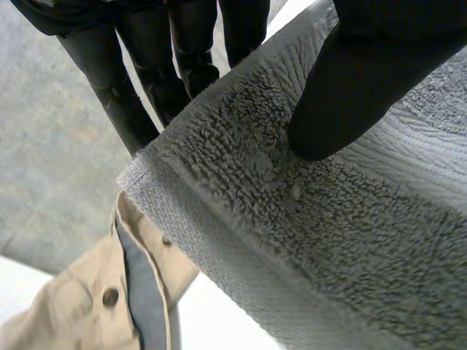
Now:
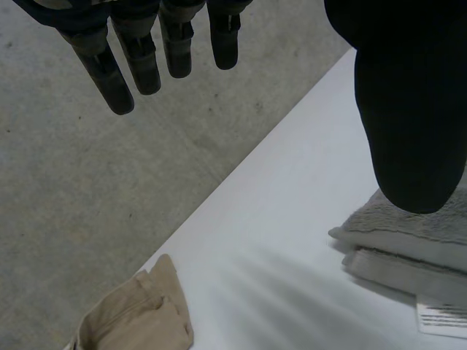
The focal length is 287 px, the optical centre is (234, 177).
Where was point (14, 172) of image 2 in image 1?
out of view
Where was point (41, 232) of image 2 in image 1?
[46, 132]
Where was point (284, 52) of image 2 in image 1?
out of view
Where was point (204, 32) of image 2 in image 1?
out of view
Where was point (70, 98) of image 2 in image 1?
out of view
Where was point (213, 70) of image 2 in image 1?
out of view
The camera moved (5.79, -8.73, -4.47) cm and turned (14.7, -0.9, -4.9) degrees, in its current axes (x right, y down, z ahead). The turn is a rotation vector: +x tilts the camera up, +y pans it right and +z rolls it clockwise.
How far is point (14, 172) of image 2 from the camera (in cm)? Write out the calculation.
In image 1: out of view, so can't triangulate
Estimated depth ≈ 53.9 cm
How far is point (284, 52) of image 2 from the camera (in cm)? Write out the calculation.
In image 1: out of view, so can't triangulate
Estimated depth ≈ 79.2 cm
